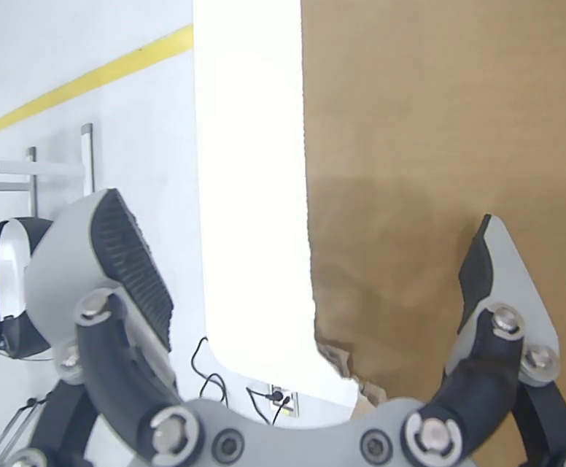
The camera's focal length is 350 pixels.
- I'd like the distance from the camera to pixel 227,223. Answer in centimetres. Number only.
= 39.5
- What's the distance to pixel 4,20 from the camera position? Answer in centimetres. Number only.
= 227.2
- How far from pixel 4,20 is pixel 227,223? Answer in centimetres. Number only.
= 302.2
